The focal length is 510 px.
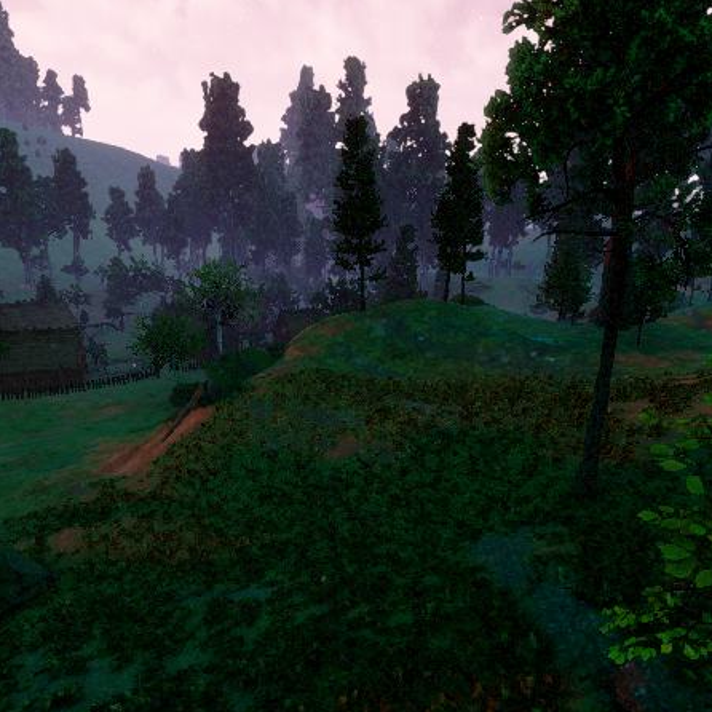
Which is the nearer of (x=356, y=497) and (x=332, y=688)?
(x=332, y=688)

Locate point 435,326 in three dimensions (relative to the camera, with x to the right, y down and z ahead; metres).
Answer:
(7.35, -2.51, 46.22)

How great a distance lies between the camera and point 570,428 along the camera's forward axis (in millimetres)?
24649

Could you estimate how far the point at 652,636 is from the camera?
9.10 m

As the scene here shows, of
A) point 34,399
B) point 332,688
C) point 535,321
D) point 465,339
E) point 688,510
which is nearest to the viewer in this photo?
point 688,510

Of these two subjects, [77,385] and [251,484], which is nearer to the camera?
[251,484]

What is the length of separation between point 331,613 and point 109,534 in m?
17.1

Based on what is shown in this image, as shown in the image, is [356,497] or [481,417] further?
[481,417]

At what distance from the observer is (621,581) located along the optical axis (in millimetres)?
11672

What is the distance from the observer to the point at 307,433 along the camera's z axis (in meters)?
31.5

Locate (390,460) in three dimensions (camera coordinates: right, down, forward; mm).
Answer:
(1916, 5666, 26843)

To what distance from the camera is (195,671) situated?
12977 mm

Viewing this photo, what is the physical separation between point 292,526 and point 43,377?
65583mm

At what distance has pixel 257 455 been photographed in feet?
99.9

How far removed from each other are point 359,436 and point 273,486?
5.71m

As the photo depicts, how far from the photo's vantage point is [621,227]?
1490 cm

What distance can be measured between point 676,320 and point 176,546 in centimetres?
6600

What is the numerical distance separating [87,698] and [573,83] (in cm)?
1974

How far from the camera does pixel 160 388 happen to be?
7012 centimetres

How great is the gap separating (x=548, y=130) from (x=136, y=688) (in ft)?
61.7

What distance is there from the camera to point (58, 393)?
68.4m

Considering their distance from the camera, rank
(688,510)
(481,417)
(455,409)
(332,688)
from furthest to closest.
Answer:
(455,409), (481,417), (332,688), (688,510)

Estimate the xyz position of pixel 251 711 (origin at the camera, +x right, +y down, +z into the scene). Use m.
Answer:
(-2.04, 7.05, 9.85)
